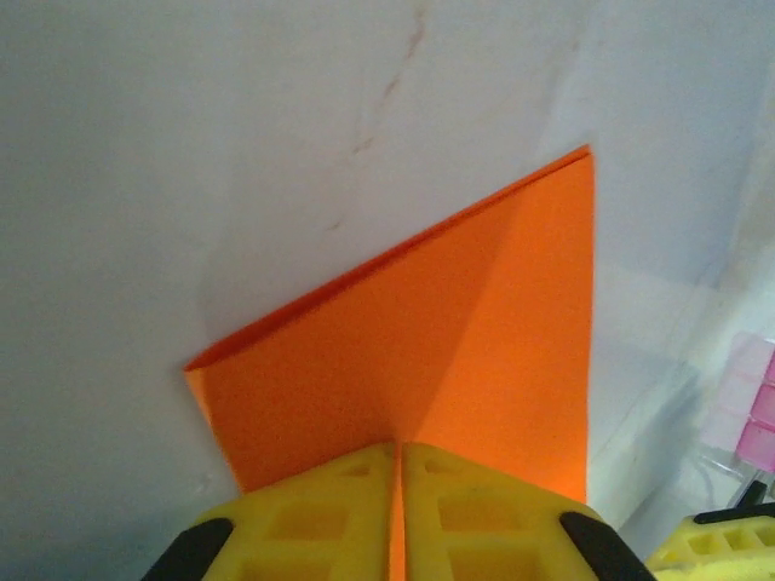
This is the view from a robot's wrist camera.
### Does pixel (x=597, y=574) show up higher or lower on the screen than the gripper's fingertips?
lower

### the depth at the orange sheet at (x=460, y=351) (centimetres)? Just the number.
9.8

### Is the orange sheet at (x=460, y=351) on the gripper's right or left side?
right

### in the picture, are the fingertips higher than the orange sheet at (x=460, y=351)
no

